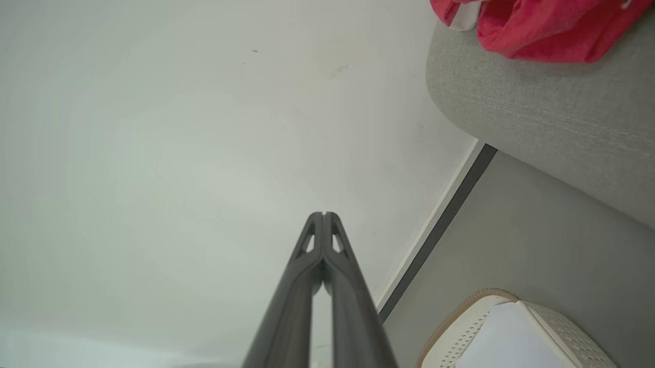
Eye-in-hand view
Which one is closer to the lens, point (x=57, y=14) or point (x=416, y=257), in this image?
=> Point (x=57, y=14)
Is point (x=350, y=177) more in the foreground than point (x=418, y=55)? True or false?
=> False
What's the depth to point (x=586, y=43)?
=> 5.2 inches
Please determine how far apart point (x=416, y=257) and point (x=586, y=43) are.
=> 26.2 inches
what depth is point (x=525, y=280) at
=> 18.8 inches
